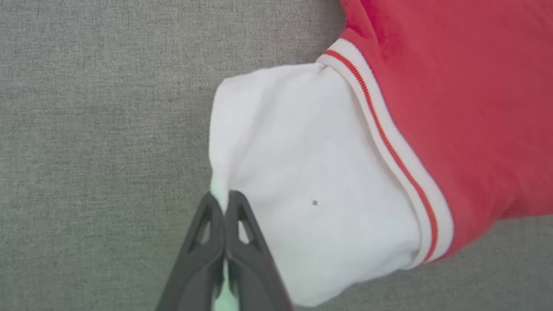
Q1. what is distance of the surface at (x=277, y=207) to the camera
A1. 12.3 centimeters

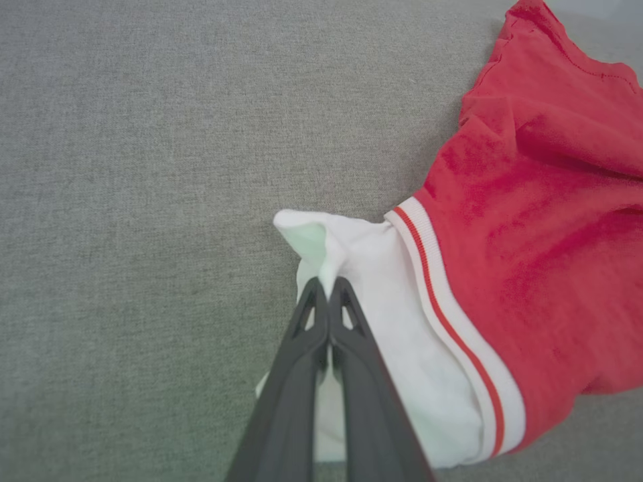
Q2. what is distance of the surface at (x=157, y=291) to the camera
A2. 14.4 centimeters

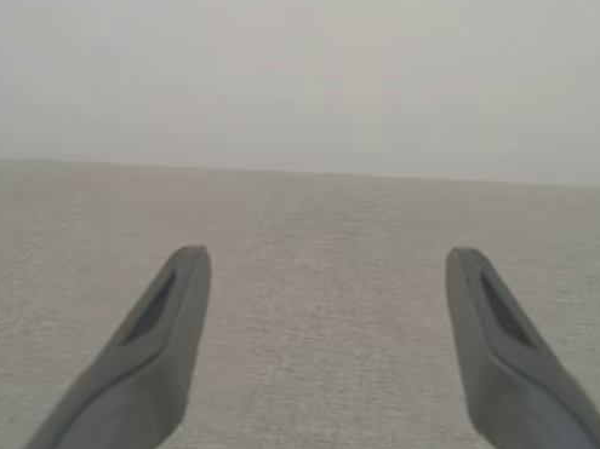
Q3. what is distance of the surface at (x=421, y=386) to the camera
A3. 26.5 centimeters

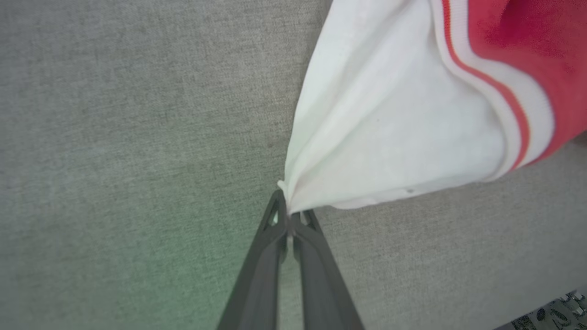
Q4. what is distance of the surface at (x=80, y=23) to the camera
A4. 9.7 centimeters

